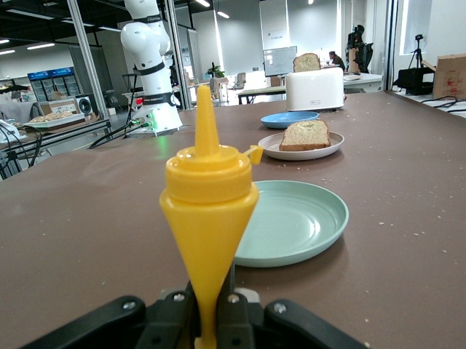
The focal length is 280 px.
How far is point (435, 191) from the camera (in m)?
0.409
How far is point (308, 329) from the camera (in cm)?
9.8
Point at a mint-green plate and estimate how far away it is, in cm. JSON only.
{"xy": [298, 218], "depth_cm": 37.3}
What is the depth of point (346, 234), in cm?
33.5
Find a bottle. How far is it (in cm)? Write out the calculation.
Location: (209, 198)
Edge pixels: (161, 206), (244, 229)
Span in the image = sqrt((244 - 161)^2 + (229 - 206)^2) = 86 px
Actual span: about 3.5 cm
Distance = focal length * actual span / span in the image = 280 * 3.5 / 86 = 11.4 cm
